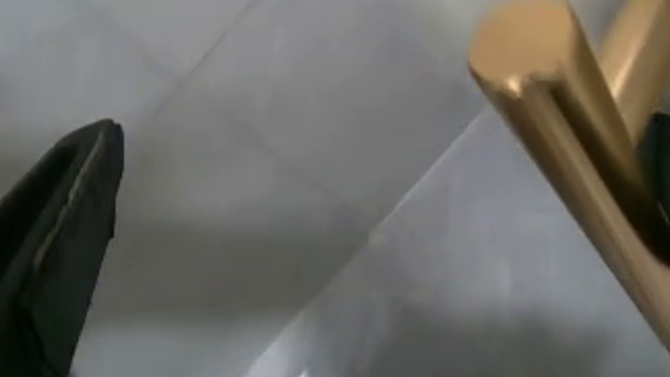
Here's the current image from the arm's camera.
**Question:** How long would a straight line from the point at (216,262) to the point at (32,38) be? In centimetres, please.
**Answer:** ~34.5 cm.

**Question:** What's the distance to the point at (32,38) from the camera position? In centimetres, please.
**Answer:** ~53.3 cm.

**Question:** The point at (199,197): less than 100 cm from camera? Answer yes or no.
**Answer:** Yes.

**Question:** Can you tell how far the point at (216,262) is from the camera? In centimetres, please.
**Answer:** ~79.1 cm.

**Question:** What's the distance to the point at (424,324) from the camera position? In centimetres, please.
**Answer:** ~87.8 cm.

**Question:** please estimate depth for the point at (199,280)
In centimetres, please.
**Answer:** ~79.8 cm.

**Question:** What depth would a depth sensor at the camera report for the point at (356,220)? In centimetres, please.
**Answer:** ~86.4 cm.

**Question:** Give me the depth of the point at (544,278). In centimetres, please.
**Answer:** ~79.1 cm.

